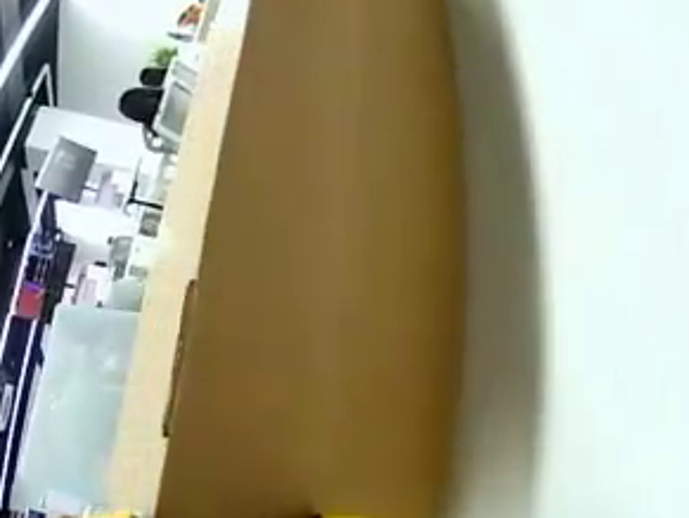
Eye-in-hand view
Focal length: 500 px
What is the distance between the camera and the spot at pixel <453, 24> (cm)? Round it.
roughly 22 centimetres

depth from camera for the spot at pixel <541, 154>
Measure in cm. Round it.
roughly 16 centimetres

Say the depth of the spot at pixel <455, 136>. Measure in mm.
roughly 185 millimetres

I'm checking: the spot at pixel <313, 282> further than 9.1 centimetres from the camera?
yes

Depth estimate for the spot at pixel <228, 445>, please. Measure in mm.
roughly 109 millimetres

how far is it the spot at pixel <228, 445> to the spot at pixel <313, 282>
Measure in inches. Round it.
roughly 2 inches

